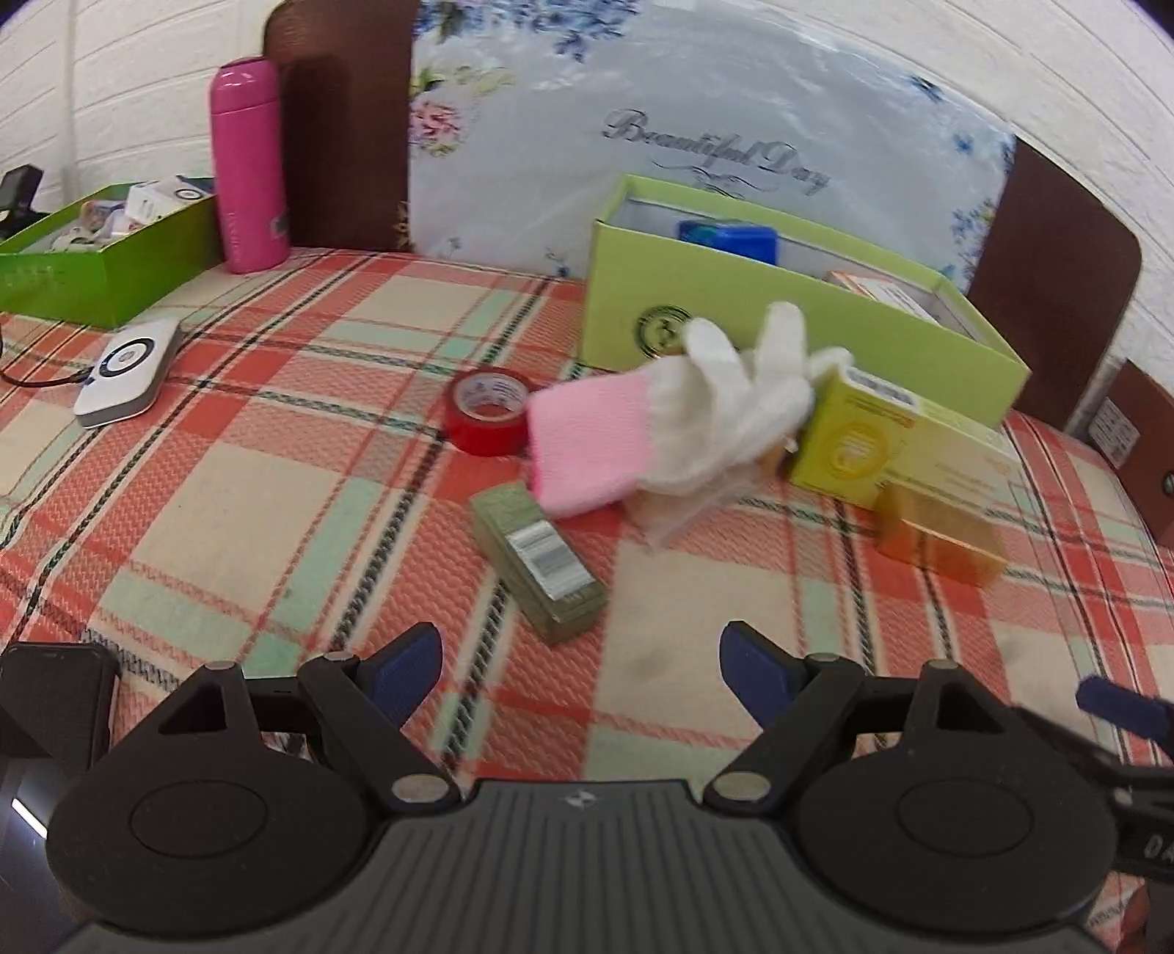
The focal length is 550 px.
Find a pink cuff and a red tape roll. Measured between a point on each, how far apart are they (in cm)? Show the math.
Pink cuff: pixel (592, 440), depth ≈ 23.1 cm
Red tape roll: pixel (489, 412), depth ≈ 25.2 cm
Offset across the image ≈ 5.1 cm
Depth offset = 25.2 - 23.1 = 2.1 cm
Distance = √(offset across the image² + depth offset²) = √(5.1² + 2.1²) = 5.5 cm
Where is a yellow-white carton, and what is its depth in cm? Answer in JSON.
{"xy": [881, 448], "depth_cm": 23.6}
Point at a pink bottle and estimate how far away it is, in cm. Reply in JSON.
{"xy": [246, 166], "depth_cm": 32.1}
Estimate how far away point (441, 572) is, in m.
0.202
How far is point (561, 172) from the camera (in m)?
0.364
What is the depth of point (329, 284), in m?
0.356
